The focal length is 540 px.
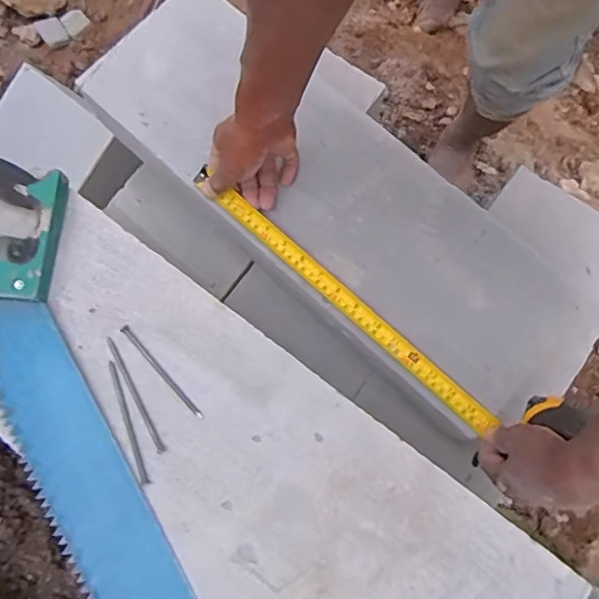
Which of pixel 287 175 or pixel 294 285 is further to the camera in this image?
pixel 294 285

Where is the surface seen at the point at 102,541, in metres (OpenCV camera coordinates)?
(-0.157, 0.194, 0.434)

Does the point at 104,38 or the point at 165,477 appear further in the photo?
the point at 104,38

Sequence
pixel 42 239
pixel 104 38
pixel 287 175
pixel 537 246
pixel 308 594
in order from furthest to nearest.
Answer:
1. pixel 104 38
2. pixel 537 246
3. pixel 287 175
4. pixel 42 239
5. pixel 308 594

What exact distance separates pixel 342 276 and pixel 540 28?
32.6 cm

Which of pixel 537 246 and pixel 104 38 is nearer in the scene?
pixel 537 246

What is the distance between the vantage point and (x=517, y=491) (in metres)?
0.471

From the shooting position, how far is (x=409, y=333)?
56.9 cm

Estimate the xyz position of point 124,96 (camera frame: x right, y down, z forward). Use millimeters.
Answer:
(-202, -235, 626)

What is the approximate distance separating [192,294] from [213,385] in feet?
0.270

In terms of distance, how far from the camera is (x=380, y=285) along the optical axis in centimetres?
57.8

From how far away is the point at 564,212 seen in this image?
2.323 feet

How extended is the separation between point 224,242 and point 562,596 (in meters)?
0.512

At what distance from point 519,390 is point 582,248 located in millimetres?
241

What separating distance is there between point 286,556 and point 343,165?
39.9cm

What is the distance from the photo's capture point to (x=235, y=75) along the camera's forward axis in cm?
62.8

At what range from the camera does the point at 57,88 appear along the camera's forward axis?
94.1 centimetres

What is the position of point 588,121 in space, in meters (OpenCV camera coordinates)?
(0.586, -0.360, 1.097)

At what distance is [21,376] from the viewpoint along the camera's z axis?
0.464 meters

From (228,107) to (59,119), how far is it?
507mm

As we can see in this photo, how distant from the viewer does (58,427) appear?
0.456 meters

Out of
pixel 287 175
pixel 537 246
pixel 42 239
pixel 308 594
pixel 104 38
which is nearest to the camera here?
pixel 308 594

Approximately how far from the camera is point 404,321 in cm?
57.2
